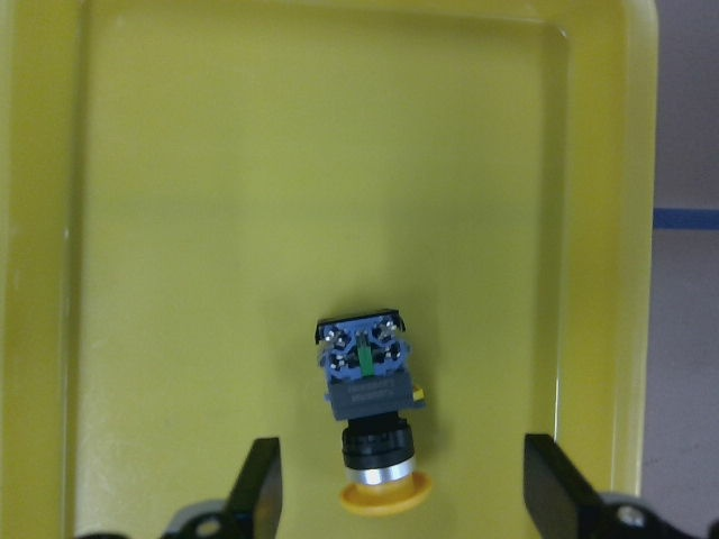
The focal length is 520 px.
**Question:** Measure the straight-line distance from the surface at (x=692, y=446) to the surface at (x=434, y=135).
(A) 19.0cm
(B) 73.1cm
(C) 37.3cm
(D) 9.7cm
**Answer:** A

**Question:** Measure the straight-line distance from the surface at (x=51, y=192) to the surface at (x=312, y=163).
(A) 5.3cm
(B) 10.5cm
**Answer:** B

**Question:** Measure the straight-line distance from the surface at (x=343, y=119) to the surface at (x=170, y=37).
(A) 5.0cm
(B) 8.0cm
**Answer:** B

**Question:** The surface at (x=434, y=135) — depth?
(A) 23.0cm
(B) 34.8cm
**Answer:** A

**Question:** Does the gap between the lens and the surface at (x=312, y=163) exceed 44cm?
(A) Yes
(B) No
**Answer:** B

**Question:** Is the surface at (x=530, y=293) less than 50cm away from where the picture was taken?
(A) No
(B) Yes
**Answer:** B

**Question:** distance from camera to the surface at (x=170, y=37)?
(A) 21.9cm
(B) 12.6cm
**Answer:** A

